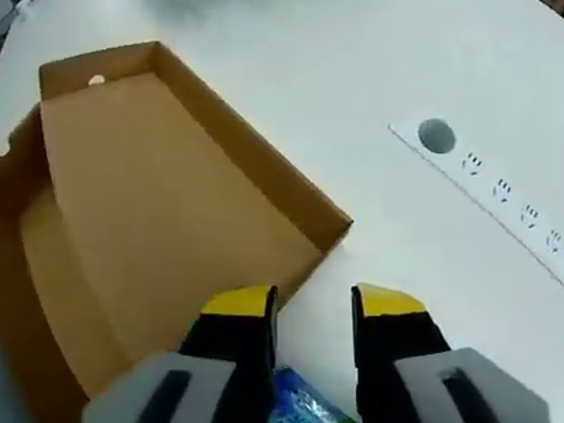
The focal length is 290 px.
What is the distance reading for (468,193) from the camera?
0.223 m

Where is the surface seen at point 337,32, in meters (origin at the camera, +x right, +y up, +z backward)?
(0.067, 0.226, -0.309)

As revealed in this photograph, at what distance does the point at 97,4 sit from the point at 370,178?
73.3 cm

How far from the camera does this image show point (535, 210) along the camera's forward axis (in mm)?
206

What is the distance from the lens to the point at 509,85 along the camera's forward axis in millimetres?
254

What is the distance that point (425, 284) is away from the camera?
0.678 feet

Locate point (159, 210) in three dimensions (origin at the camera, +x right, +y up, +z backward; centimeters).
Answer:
(-8.8, -0.2, -19.5)

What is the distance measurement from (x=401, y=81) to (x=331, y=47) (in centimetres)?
9.6

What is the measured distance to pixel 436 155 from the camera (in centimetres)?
23.9

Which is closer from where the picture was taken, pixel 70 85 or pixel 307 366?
pixel 307 366

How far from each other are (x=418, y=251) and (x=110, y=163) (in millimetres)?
259

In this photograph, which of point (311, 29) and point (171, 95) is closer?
point (171, 95)

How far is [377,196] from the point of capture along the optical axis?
23.5 cm

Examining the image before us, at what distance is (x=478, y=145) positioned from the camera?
9.30 inches

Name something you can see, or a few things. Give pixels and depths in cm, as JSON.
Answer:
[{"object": "box", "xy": [148, 207], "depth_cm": 19.3}, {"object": "socket strip", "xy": [496, 186], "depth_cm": 22.1}]

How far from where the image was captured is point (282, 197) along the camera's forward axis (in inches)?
8.76

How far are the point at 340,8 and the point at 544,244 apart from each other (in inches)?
15.59
